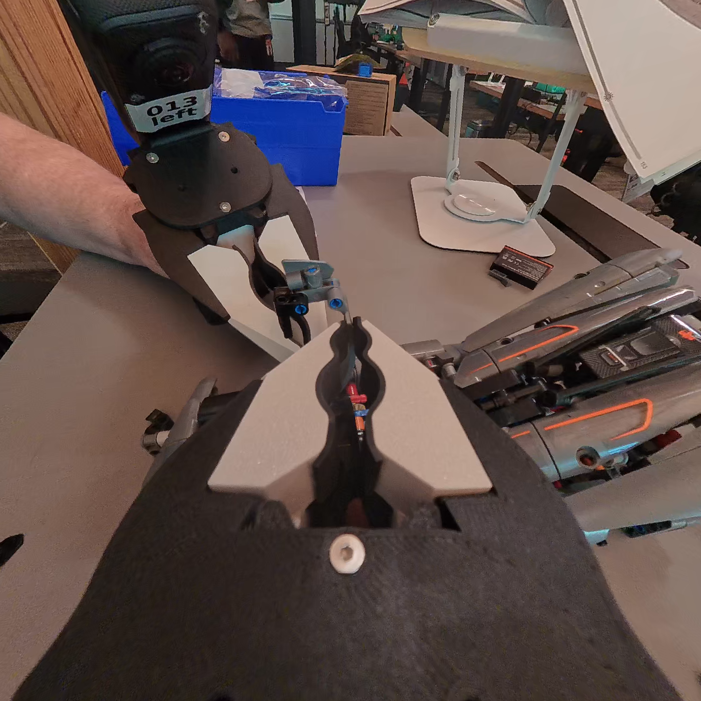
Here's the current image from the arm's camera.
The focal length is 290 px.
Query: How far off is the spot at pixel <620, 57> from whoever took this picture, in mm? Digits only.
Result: 211
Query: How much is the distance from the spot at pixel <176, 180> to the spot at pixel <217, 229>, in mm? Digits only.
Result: 30
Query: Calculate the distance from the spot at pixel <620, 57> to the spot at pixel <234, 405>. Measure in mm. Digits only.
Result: 344
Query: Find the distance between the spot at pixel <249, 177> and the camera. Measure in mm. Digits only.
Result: 169
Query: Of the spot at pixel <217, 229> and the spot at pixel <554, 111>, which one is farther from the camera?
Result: spot at pixel <554, 111>
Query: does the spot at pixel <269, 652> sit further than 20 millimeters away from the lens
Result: yes
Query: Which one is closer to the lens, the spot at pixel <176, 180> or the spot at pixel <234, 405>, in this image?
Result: spot at pixel <234, 405>
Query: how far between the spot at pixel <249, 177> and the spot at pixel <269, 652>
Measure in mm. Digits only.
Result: 197
